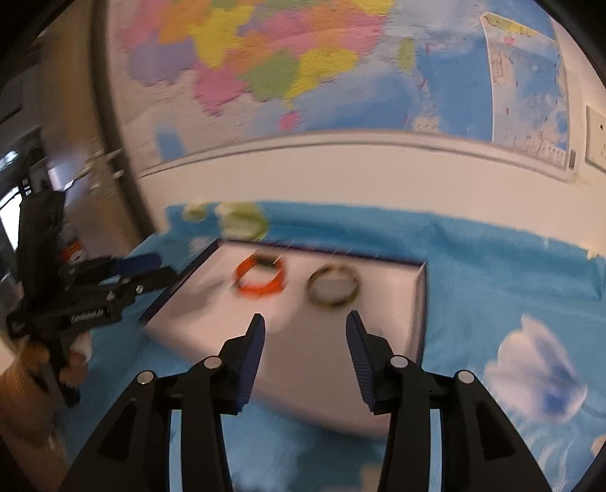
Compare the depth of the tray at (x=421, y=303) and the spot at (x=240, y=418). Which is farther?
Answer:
The more distant is the tray at (x=421, y=303).
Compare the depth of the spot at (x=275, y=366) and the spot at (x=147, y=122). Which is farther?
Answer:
The more distant is the spot at (x=147, y=122).
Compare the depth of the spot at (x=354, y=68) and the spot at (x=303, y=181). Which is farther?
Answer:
The more distant is the spot at (x=303, y=181).
